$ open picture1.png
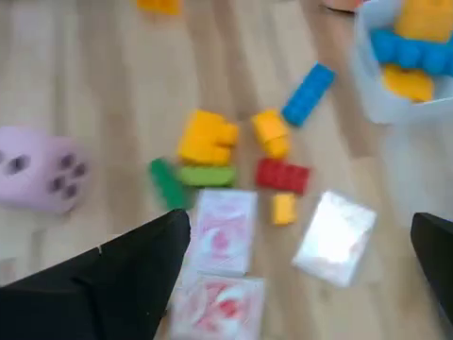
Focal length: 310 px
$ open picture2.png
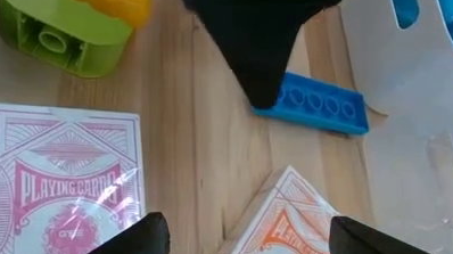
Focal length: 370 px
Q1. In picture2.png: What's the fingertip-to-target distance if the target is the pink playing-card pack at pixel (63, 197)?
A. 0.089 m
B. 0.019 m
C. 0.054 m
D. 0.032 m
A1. A.

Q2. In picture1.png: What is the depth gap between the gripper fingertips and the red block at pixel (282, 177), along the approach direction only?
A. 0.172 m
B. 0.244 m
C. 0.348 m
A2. B.

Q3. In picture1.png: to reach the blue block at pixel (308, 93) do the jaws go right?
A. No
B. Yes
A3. B.

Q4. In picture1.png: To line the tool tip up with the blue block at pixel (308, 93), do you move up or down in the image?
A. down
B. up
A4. B.

